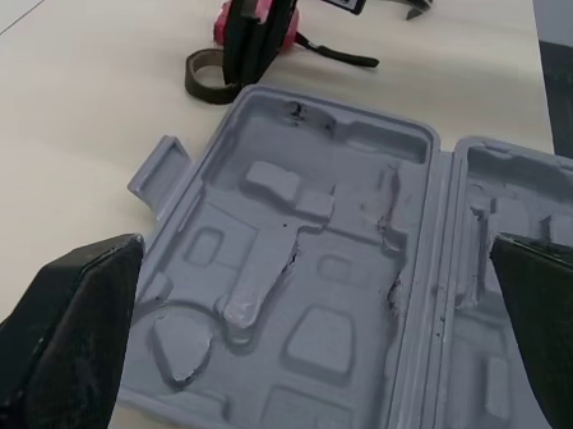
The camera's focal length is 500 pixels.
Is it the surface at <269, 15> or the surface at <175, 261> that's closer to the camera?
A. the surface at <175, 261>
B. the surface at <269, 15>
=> A.
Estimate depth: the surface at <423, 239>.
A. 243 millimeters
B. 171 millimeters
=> A.
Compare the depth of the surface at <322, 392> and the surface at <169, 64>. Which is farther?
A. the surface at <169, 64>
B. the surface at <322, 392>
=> A.
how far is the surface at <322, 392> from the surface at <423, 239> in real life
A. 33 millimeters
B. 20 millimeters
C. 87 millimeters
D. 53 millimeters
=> C.
